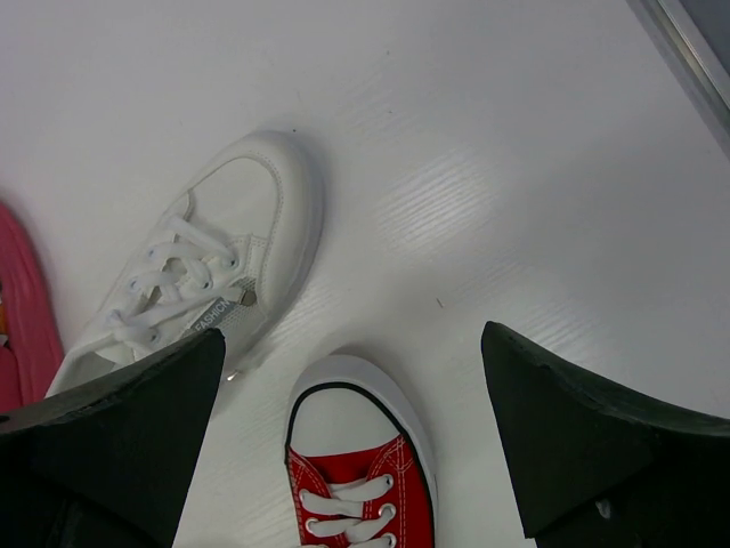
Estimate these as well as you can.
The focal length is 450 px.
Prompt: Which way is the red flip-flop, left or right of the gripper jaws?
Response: Left

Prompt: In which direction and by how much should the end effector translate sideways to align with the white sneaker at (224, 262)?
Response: Left: 7.5 cm

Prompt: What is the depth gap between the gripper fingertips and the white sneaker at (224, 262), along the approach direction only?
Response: 8.9 cm

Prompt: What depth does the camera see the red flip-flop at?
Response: 29.8 cm

